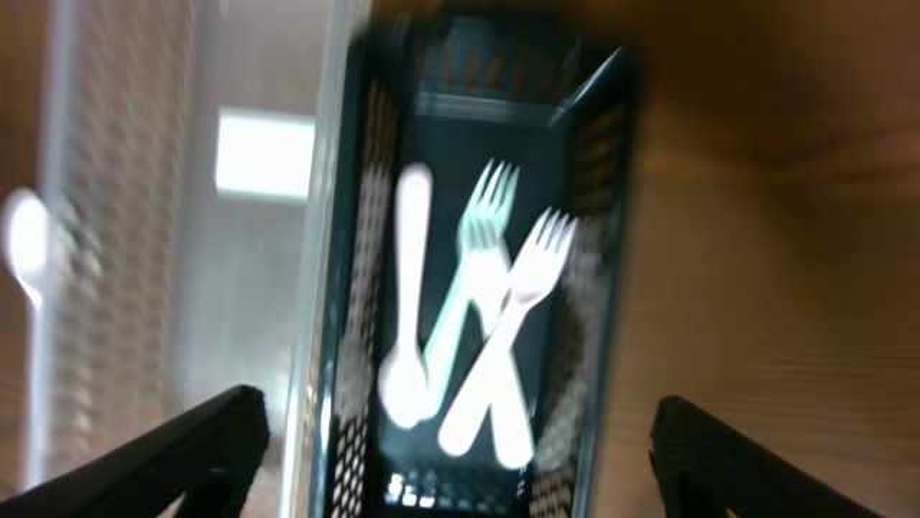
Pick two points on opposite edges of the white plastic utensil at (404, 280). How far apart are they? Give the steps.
Real span ≈ 16.1 cm
Edges: (401, 426), (408, 166)
Apparent span = sqrt((408 - 401)^2 + (426 - 166)^2) = 260 px
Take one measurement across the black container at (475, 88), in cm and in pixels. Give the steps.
Real span ≈ 12.8 cm
Edges: (330, 258), (617, 285)
Apparent span = sqrt((617 - 330)^2 + (285 - 258)^2) = 288 px
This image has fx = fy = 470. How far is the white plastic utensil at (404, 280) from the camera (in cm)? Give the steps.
Distance = focal length * real span / apparent span = 470 * 16.1 / 260 = 29.1 cm
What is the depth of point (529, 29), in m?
0.196
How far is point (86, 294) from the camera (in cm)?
29.7
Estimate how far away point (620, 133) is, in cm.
21.1
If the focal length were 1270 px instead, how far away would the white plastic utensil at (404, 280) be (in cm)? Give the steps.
Distance = focal length * real span / apparent span = 1270 * 16.1 / 260 = 78.6 cm
